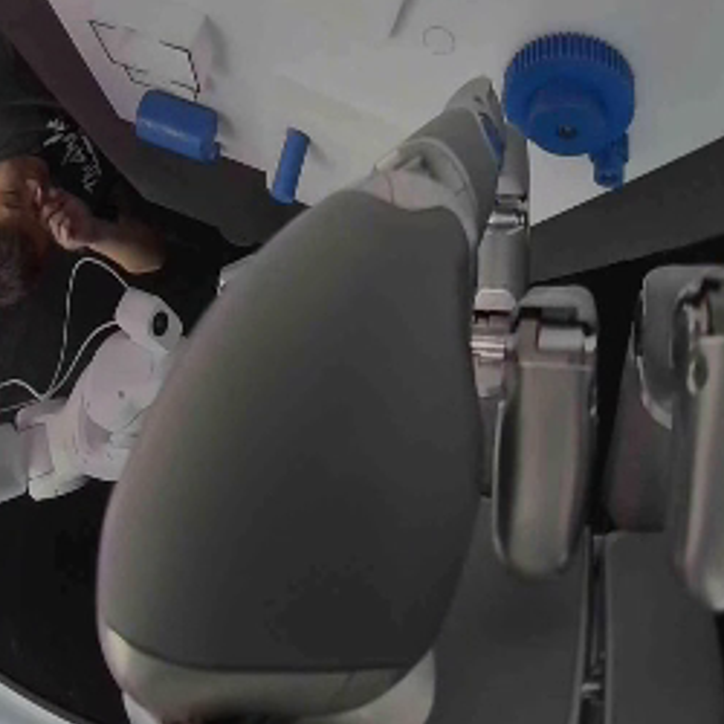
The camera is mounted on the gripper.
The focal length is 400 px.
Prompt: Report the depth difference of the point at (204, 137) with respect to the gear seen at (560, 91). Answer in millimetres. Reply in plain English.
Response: The offset in depth of the point at (204, 137) relative to the gear seen at (560, 91) is 126 mm.

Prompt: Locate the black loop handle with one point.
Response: No black loop handle in view, so I can't say.

